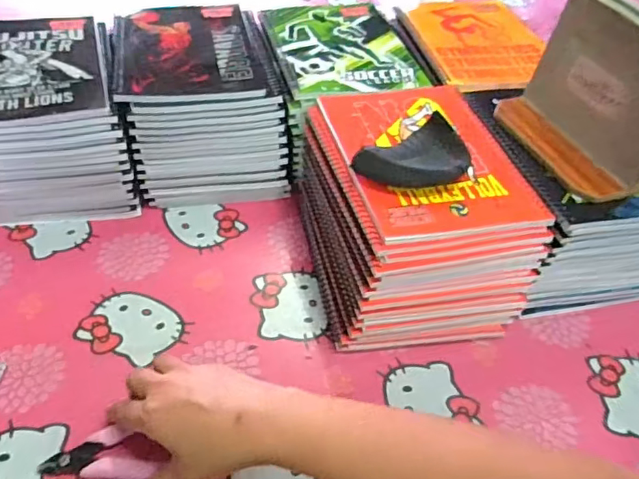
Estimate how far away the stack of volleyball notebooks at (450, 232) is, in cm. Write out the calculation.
Edge pixels: (421, 87), (421, 345)
Real size ≈ 24.1 cm
Size in the image = 345 - 87 = 258 px
Focal length ≈ 540 px
Distance = focal length · real size / size in the image = 540 · 24.1 / 258 = 50.4 cm
